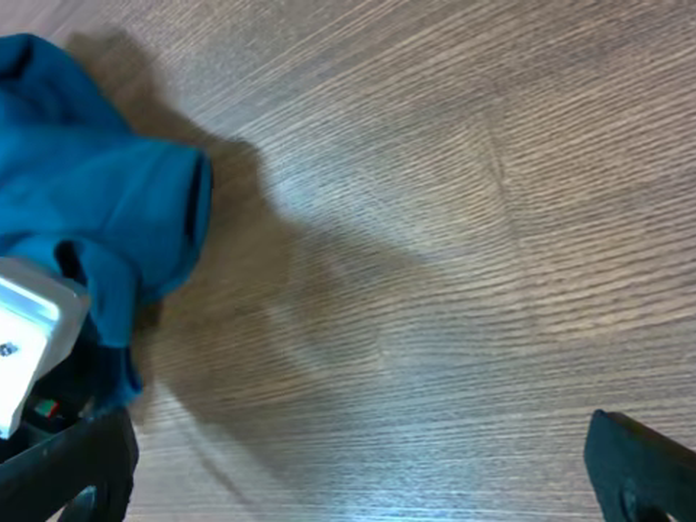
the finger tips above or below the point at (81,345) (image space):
below
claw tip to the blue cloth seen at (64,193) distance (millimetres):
208
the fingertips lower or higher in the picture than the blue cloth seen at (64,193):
lower
